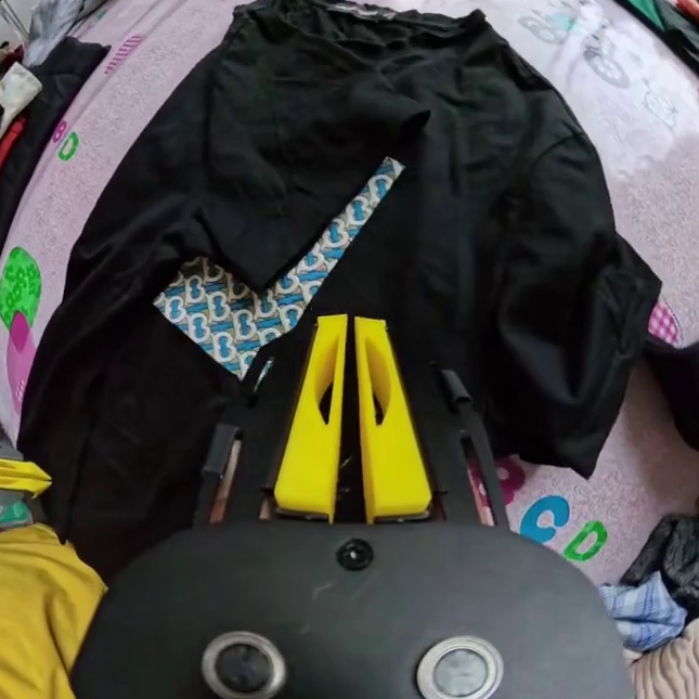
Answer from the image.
Report the depth value at point (360,289).
Answer:
The camera is 192 mm from point (360,289).
is point (414,487) further away than 30 mm from cam
Answer:
yes
Calculate the distance from point (587,155) to point (360,289).
Answer:
~195 mm
Pick the nearer of point (518,525) and point (536,236).
Answer:
It's point (536,236).
